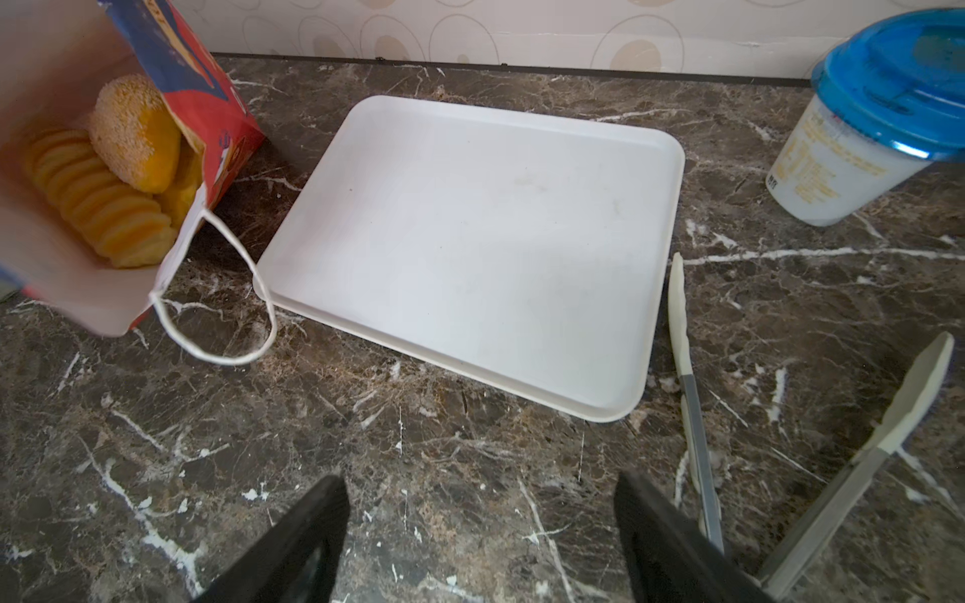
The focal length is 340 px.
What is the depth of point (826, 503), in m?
0.206
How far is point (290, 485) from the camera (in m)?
0.276
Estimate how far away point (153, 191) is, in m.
0.325
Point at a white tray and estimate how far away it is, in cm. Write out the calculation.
Position in the image: (470, 239)
Opposite edges: (288, 214), (662, 282)
Apparent span = √((662 − 288)² + (282 − 214)²) = 380 px
Physical span ≈ 38.1 cm
Distance = focal length × physical span / apparent span = 340 × 38.1 / 380 = 34.1 cm
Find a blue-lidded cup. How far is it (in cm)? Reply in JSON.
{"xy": [882, 120], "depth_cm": 19.9}
